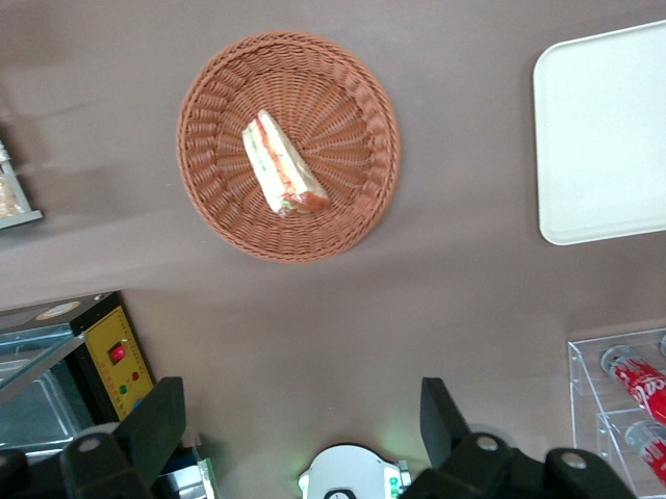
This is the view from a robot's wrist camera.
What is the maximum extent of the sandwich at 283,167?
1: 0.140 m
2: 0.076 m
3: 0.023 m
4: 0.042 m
1
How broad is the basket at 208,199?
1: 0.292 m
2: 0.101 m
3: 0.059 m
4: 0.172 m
1
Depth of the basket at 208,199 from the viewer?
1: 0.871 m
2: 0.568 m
2
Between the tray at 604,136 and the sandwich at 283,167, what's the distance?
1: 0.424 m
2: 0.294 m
1
